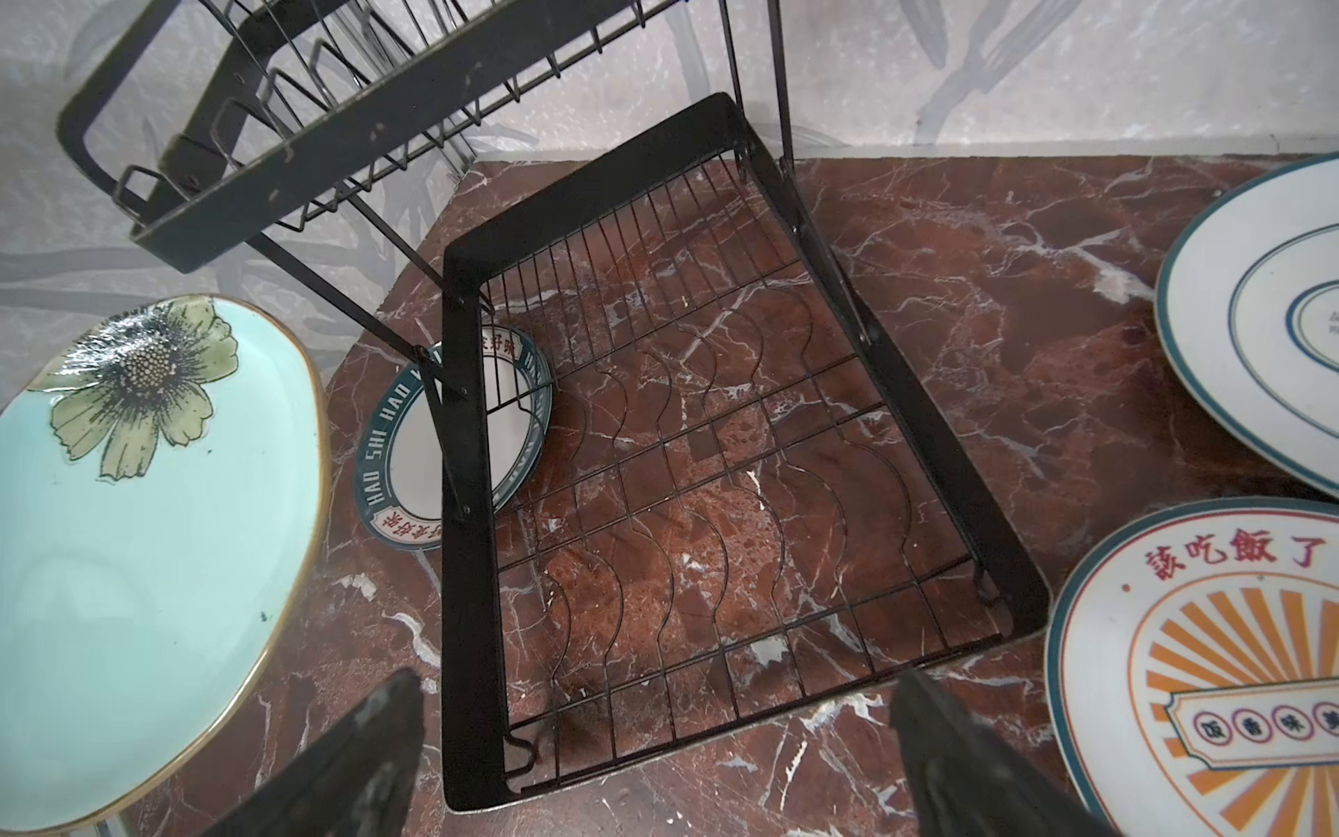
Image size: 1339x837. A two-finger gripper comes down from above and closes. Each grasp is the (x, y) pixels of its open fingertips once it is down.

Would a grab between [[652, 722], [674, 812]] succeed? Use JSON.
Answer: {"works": false, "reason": "off_balance"}

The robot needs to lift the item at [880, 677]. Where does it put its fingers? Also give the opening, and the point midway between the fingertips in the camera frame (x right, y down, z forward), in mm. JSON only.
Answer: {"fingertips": [[743, 691], [760, 751]], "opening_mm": 27, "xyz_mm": [53, 151, 255]}

